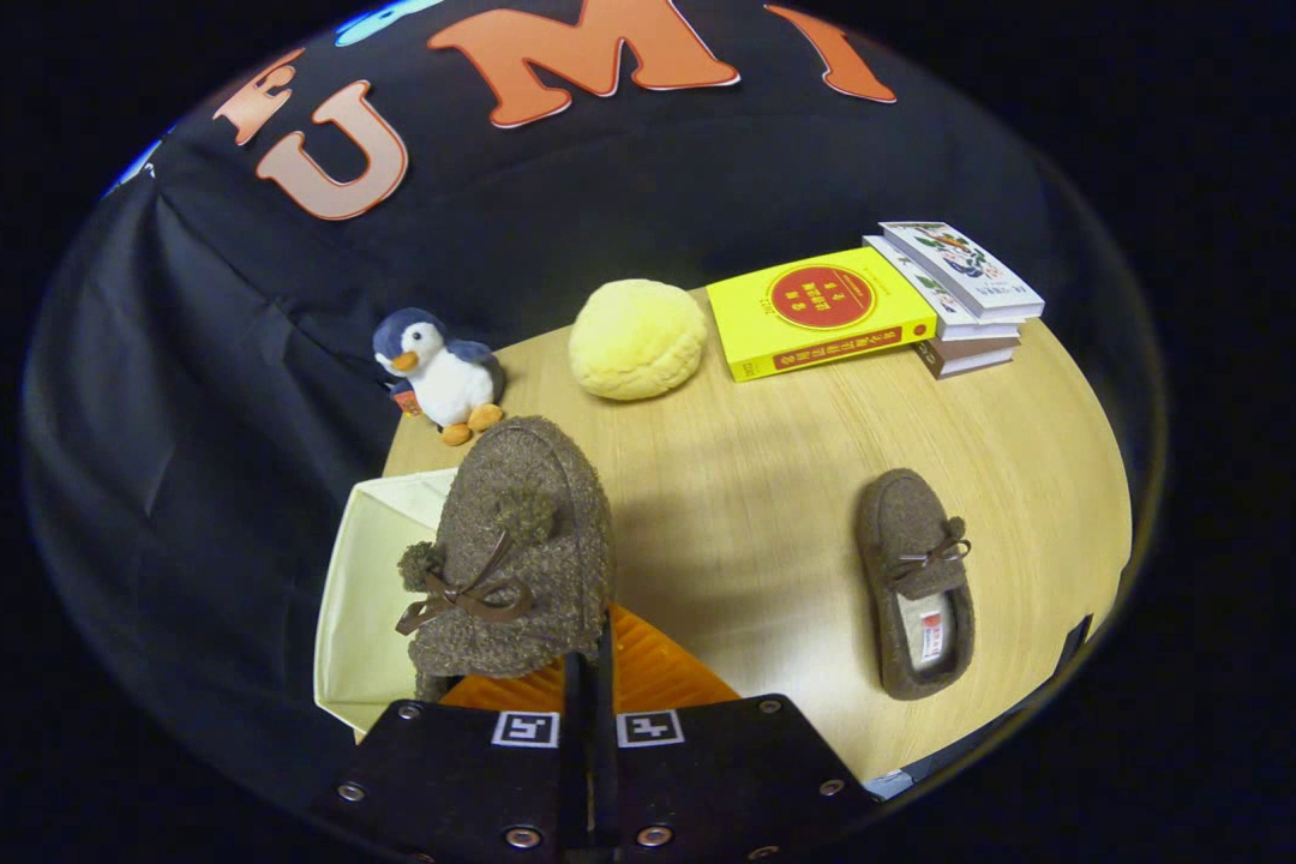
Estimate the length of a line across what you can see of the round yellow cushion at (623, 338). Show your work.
True span ≈ 15.3 cm
Edge pixels: (570, 332), (706, 349)
Span in pixels = √((706 - 570)² + (349 - 332)²) = 137 px
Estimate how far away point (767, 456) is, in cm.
37.4
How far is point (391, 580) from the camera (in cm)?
33.7
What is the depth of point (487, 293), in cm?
64.7
